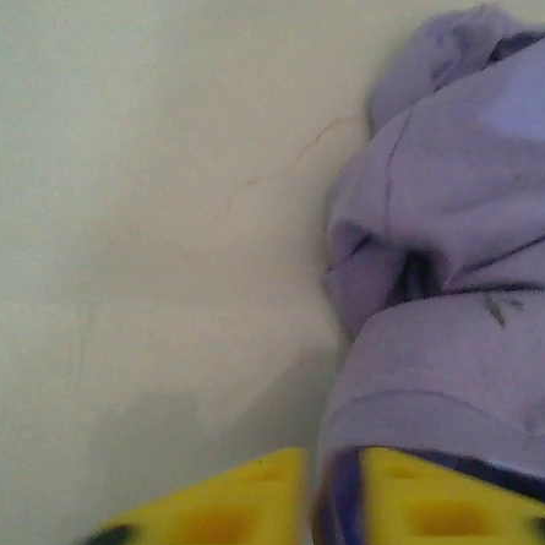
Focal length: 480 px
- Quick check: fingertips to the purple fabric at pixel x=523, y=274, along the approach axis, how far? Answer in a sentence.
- Ignoring sideways offset, the purple fabric at pixel x=523, y=274 is ahead of the fingertips along the approach axis by 71 mm.
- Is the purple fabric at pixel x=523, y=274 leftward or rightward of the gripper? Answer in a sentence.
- Measured against the claw, the purple fabric at pixel x=523, y=274 lies right.
